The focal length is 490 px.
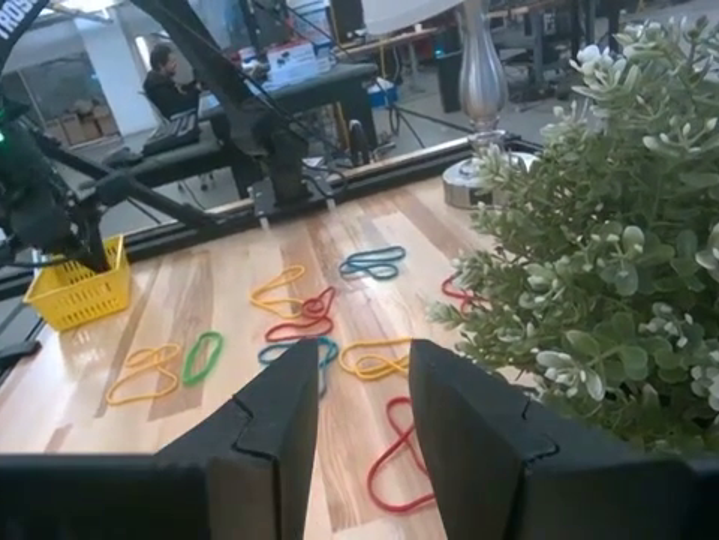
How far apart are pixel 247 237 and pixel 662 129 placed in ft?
2.08

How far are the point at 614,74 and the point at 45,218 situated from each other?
555mm

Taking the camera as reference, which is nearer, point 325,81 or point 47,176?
point 47,176

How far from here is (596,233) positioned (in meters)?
0.16

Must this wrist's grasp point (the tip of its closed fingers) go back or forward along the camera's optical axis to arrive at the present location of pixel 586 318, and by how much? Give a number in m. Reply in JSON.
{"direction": "forward", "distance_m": 0.056}

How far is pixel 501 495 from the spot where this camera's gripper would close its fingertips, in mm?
48

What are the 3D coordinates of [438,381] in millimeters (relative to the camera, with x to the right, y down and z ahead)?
(14, 20, 88)

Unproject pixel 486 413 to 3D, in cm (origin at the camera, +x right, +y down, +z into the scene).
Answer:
(1.8, 2.1, 7.2)

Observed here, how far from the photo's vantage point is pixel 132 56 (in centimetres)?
381.1

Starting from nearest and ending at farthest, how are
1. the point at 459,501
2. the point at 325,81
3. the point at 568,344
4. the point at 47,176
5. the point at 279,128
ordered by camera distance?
the point at 459,501, the point at 568,344, the point at 47,176, the point at 279,128, the point at 325,81

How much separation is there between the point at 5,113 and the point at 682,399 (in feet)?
2.04

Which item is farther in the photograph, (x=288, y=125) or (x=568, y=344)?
(x=288, y=125)

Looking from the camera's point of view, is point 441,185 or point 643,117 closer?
point 643,117

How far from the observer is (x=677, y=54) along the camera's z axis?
152mm

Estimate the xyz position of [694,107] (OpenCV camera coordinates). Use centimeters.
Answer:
(9.4, -4.6, 14.5)

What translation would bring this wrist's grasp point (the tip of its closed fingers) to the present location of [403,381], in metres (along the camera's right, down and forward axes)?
(0.031, 0.065, 0.262)

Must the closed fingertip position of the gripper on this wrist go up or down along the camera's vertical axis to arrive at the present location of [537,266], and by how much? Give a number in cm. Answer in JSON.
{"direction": "up", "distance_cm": 2.0}

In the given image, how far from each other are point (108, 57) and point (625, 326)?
4522 millimetres

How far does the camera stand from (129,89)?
3.90m

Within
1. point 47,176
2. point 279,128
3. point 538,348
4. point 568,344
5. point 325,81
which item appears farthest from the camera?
point 325,81

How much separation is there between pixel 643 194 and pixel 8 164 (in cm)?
58.3

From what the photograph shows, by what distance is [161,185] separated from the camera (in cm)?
117.9

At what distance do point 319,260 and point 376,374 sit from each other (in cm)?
24.3

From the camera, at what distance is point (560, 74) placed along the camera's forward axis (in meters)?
4.17

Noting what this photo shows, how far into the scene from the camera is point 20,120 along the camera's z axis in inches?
20.09

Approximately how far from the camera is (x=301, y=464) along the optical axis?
0.08 m

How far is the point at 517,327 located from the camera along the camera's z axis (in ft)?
0.57
